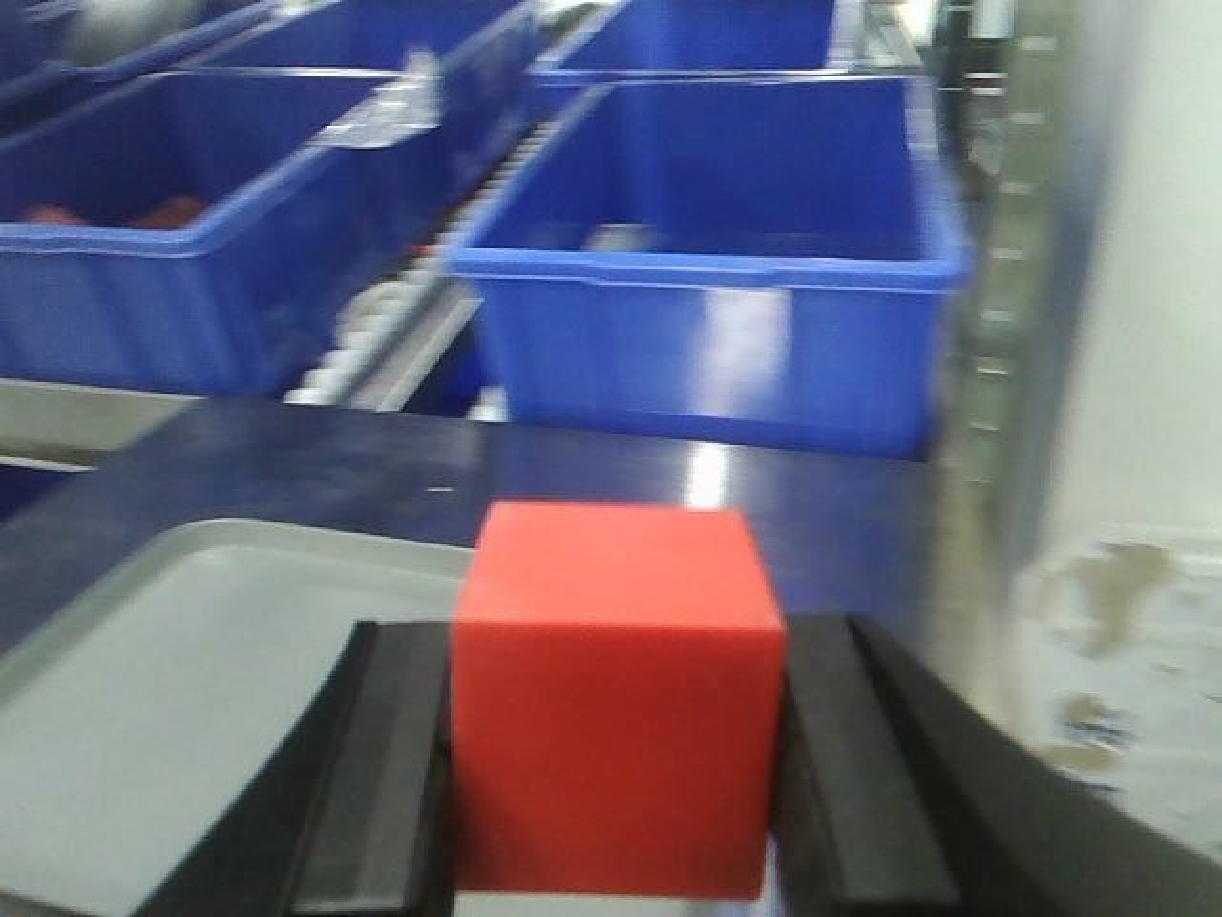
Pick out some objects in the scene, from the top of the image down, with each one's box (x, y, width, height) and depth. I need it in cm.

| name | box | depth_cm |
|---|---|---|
| blue plastic bin | [189, 0, 353, 201] | 122.1 |
| blue plastic bin | [531, 0, 330, 111] | 135.8 |
| blue plastic bin | [0, 71, 443, 323] | 72.2 |
| blue plastic bin | [449, 78, 519, 380] | 65.5 |
| gray tray | [0, 520, 470, 397] | 45.7 |

